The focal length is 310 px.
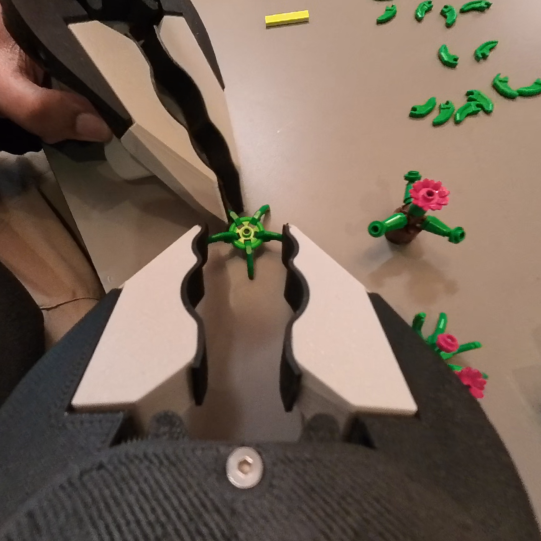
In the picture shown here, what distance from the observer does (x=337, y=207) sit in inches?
6.87

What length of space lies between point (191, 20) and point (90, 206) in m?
0.118

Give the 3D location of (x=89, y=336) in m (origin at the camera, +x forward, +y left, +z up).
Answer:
(0.075, 0.045, -0.016)

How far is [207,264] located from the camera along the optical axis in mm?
167

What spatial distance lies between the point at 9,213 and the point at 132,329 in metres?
0.235

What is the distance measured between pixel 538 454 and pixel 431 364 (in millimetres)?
105

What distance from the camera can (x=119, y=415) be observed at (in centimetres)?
6.0

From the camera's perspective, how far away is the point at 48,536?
0.139 feet

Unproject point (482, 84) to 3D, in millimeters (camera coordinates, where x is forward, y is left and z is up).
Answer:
(196, -130, 116)

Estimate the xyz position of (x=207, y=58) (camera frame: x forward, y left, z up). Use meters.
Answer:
(0.154, 0.033, 0.112)

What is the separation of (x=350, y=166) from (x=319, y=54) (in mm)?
96

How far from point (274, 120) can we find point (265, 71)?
0.147ft

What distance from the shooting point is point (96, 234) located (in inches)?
6.92

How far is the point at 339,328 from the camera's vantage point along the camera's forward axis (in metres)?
0.083

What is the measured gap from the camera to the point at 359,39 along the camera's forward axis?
0.213 m

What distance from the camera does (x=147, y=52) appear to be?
0.458 feet

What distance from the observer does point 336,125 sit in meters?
0.192

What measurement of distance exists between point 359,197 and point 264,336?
0.305 ft
